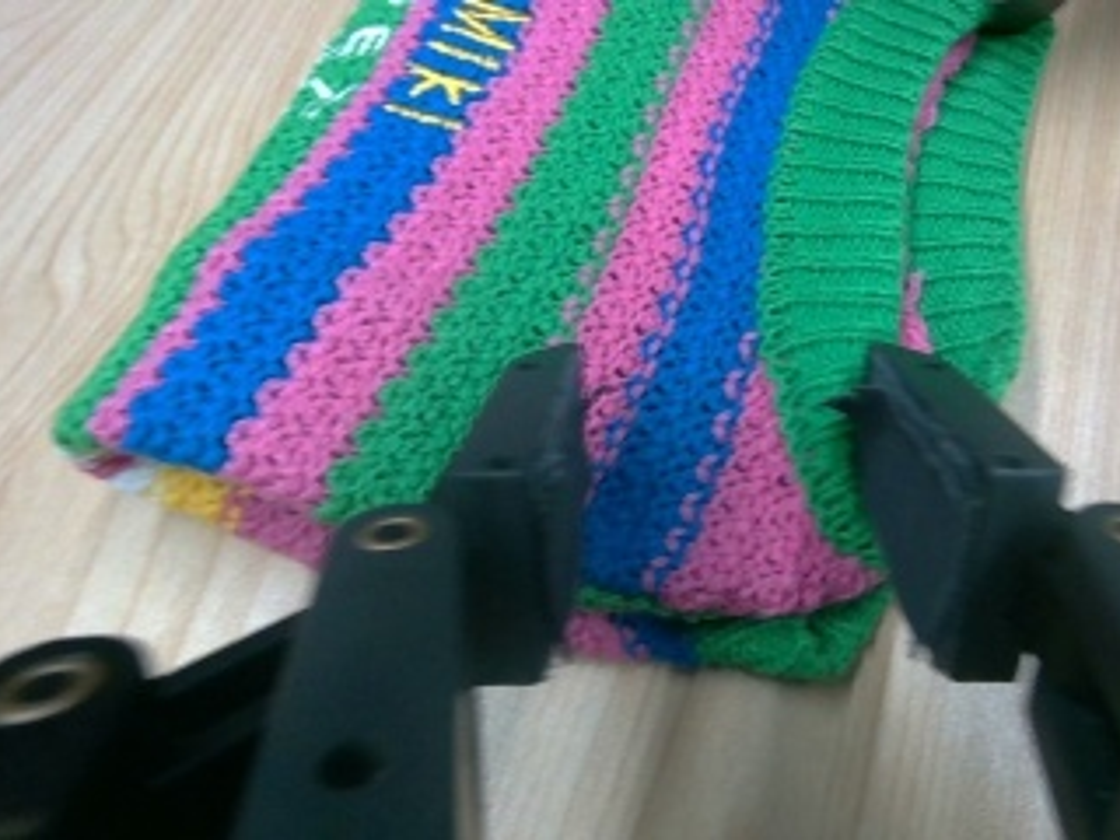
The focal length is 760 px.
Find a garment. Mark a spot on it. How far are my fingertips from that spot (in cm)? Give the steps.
Where the fingertips would meet: at (736, 434), depth ~ 11.2 cm
Garment: at (453, 264), depth ~ 11.3 cm
Ahead = object depth - fingertip depth = 11.3 - 11.2 = 0.1 cm
Right of the fingertips ~ -4.2 cm
Down from the fingertips ~ -2.5 cm
Straight-line distance = sqrt(ahead**2 + right**2 + down**2) = sqrt(0.1**2 + (-4.2)**2 + (-2.5)**2) = 4.9 cm
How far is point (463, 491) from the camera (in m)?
0.073
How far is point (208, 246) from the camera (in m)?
0.109
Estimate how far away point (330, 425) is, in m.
0.099
